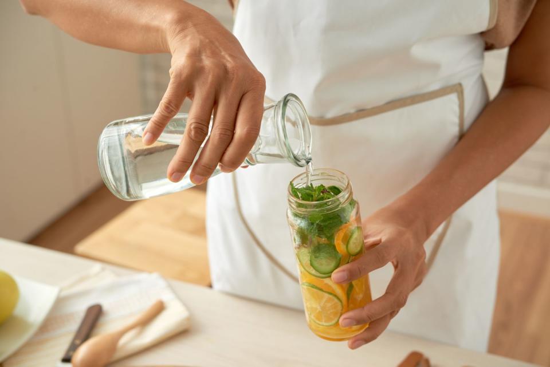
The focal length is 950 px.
In the real scene, the lime slice at (321, 305) and the glass water bottle at (154, 159) are separated by 21 cm, point to point.
The lime slice at (321, 305) appears at a camera distance of 88 cm.
The glass water bottle sits 89 cm from the camera.
Of the spot at pixel (282, 110) and the spot at pixel (450, 270), the one with the larger depth is the spot at pixel (450, 270).
Looking through the camera, the spot at pixel (467, 89) is about 108 cm away.
